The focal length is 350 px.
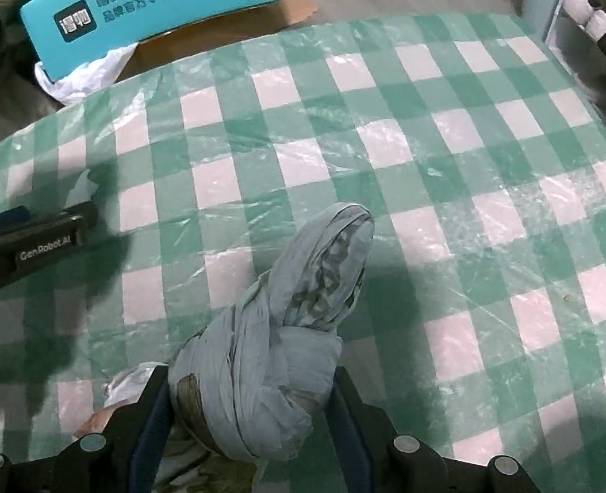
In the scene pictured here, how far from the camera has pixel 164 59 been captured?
1.457ft

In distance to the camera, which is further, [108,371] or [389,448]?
[108,371]

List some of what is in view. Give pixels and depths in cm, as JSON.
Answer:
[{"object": "green-checked tablecloth", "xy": [437, 144], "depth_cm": 23.4}]

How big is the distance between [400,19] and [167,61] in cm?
34.8

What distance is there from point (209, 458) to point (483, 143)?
257 millimetres

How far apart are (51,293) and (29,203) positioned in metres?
0.093

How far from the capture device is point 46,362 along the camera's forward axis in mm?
189

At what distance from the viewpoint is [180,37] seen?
419 millimetres

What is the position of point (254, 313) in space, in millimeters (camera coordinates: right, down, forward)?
(-15, 20, 106)

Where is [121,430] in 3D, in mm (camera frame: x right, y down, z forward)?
(-45, 46, 72)

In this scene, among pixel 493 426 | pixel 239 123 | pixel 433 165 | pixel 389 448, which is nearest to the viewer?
pixel 389 448

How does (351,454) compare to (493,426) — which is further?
(493,426)

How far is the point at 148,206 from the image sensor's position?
0.233 m

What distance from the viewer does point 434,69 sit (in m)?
0.252

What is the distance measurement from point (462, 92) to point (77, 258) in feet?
1.054

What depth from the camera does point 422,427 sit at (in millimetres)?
167

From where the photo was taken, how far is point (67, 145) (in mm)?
253

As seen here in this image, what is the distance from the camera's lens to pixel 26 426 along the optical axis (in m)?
0.168
